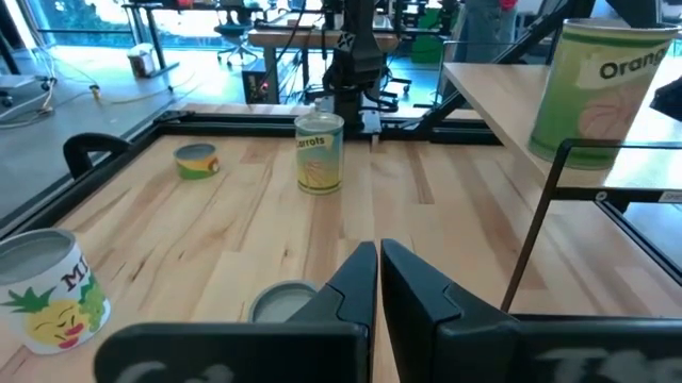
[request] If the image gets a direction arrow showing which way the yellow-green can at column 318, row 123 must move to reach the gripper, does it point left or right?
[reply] right
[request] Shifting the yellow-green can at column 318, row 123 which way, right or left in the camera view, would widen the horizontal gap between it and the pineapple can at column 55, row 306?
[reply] right
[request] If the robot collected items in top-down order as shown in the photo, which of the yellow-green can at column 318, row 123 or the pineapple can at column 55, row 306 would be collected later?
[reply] the pineapple can
